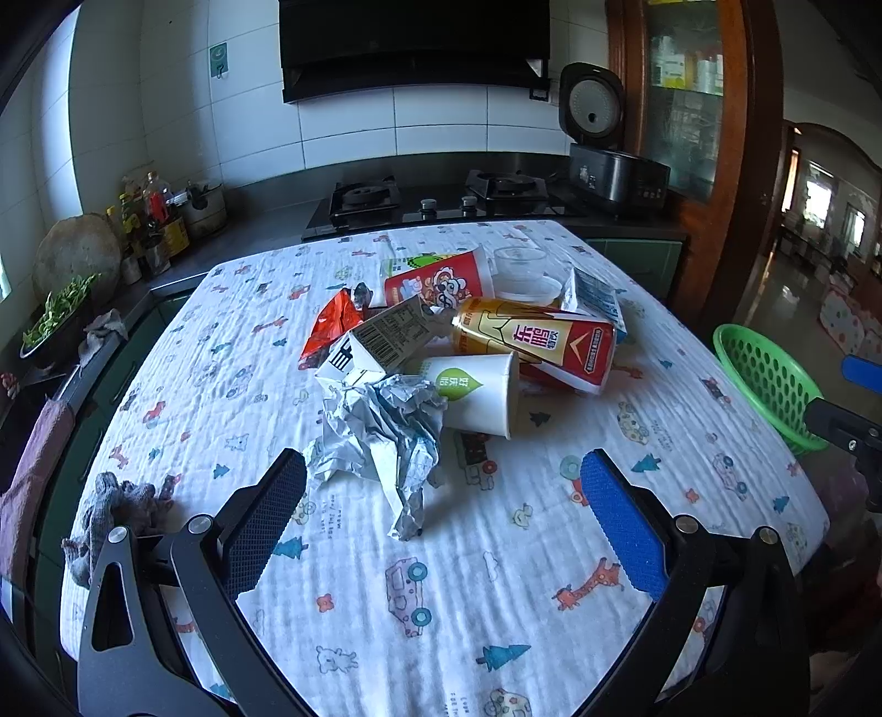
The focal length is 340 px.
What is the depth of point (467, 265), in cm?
34.8
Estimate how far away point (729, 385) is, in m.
0.294
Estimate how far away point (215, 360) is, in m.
0.362
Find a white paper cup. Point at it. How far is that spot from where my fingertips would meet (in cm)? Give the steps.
Where the fingertips would meet: at (443, 444), depth ≈ 13.1 cm
White paper cup: at (479, 386), depth ≈ 23.0 cm
Ahead = object depth - fingertip depth = 23.0 - 13.1 = 9.9 cm
Right of the fingertips ≈ 2.4 cm
Down from the fingertips ≈ -1.4 cm
Total distance = √(ahead² + right² + down²) = √(9.9² + 2.4² + (-1.4)²) = 10.3 cm
